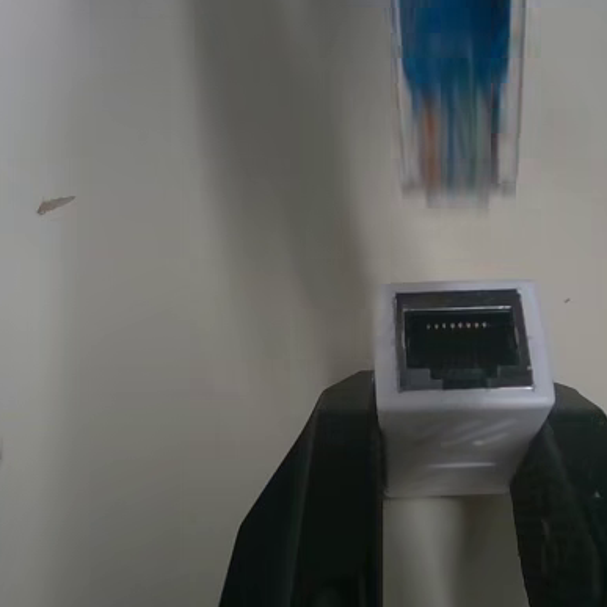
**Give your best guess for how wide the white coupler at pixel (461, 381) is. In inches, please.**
I'd estimate 0.8 inches.

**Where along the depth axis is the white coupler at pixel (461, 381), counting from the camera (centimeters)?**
The white coupler at pixel (461, 381) sits about 7.5 centimeters away.

